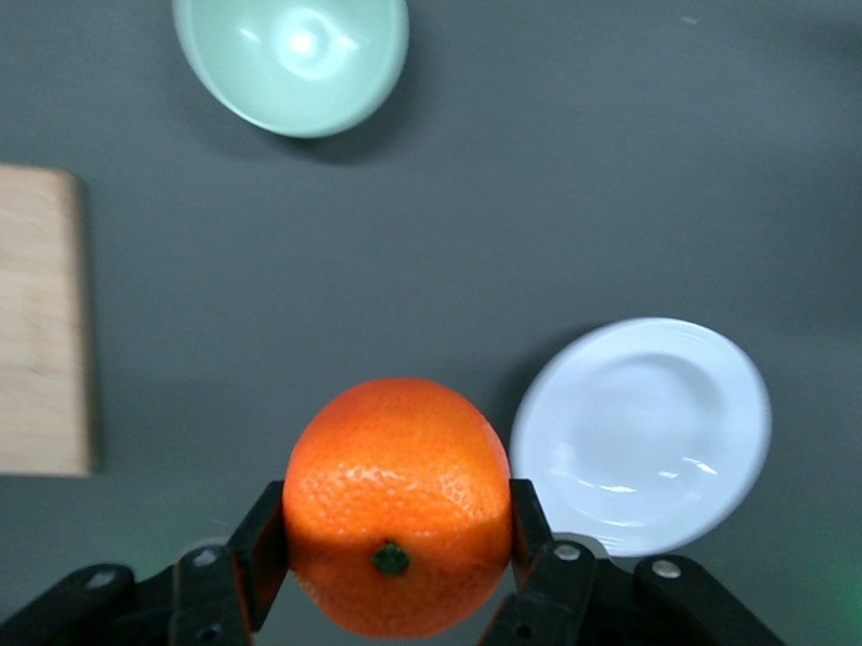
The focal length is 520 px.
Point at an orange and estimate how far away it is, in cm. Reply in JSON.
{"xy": [399, 505], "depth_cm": 12.4}
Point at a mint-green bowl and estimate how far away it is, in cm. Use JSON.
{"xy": [303, 67], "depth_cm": 36.9}
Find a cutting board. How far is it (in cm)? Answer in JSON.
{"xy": [46, 393], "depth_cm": 40.3}
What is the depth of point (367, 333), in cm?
42.6
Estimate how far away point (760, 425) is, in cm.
45.0
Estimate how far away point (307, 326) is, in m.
0.420
